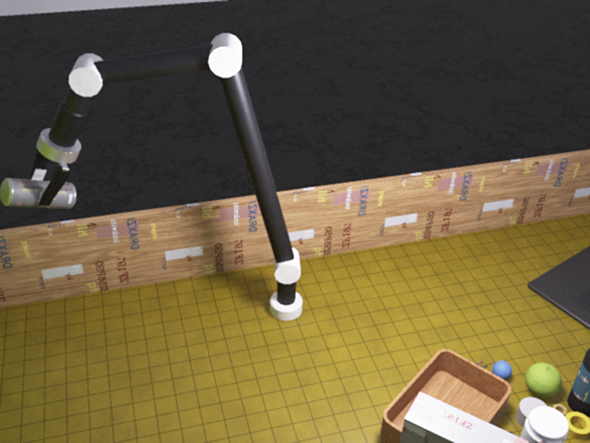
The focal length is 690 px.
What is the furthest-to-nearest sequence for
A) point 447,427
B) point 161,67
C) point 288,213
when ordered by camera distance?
point 288,213, point 161,67, point 447,427

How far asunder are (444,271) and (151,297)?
2.335ft

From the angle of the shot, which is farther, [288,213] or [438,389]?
[288,213]

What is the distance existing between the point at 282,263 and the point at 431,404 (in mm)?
477

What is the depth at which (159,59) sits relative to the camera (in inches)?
46.93

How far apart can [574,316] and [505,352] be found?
209 mm

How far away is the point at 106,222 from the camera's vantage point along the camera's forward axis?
150.7cm

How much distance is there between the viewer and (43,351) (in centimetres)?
146.3

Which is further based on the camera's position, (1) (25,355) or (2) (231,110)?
(1) (25,355)

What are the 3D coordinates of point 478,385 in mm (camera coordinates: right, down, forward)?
(372, 331, 1394)

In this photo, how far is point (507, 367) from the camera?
1.409 metres

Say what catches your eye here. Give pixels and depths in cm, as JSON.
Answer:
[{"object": "jar", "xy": [545, 426], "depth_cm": 121.0}, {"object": "ball", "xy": [501, 369], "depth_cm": 140.8}, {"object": "can", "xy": [33, 193], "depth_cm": 131.9}]

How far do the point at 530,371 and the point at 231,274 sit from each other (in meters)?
0.711

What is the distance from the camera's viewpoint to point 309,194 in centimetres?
161.2

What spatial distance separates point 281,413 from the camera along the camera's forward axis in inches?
53.19

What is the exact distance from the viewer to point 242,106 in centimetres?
124.1

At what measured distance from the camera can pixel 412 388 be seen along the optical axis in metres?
1.349

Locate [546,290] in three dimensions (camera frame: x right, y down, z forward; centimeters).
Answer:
(59.7, 16.3, 163.9)
